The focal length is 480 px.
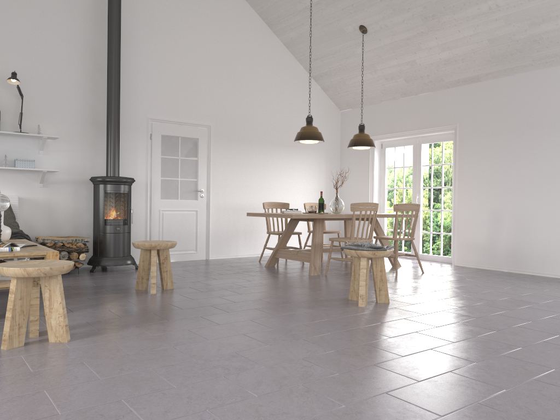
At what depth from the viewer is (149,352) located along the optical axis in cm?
279

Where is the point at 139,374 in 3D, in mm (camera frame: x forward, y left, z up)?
(2428, 702, -823)

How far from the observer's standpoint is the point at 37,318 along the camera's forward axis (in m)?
3.05

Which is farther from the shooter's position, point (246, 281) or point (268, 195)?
point (268, 195)

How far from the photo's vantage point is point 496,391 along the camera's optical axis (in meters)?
2.26

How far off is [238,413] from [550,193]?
218 inches

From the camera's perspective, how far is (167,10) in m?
7.02

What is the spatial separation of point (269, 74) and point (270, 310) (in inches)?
205

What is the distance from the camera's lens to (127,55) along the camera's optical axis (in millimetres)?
6687

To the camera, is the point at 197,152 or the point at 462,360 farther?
the point at 197,152

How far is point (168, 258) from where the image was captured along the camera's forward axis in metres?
4.84

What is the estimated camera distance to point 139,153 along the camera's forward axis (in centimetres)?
682

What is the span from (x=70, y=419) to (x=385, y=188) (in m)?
7.21

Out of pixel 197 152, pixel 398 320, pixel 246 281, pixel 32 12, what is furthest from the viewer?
pixel 197 152

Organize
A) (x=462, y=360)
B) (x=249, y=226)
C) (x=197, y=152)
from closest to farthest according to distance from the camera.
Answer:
1. (x=462, y=360)
2. (x=197, y=152)
3. (x=249, y=226)

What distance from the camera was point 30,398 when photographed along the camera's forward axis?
2107 millimetres

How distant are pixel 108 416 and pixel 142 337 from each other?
1161 mm

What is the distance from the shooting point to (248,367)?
2549 mm

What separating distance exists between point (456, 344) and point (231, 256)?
5070 mm

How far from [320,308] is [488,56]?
14.5ft

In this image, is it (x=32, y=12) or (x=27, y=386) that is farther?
(x=32, y=12)

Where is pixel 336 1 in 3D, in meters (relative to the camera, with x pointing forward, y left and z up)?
(6.91, -0.80, 2.97)

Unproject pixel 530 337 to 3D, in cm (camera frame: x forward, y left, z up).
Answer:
(323, -167, -85)
